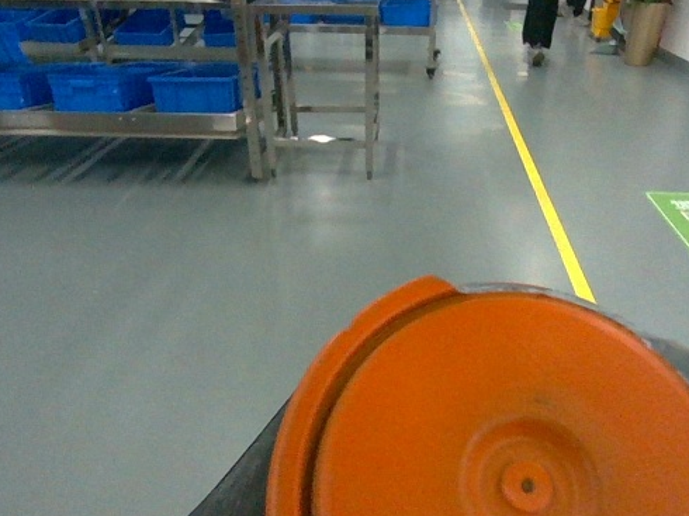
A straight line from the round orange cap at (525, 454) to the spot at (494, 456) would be 0.4 cm long.
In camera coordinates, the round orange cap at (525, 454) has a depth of 7.2 cm.
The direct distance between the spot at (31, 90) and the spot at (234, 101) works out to 93.7 cm.
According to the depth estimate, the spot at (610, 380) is 7.2 cm from the camera.
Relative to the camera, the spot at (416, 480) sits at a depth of 7.3 cm.
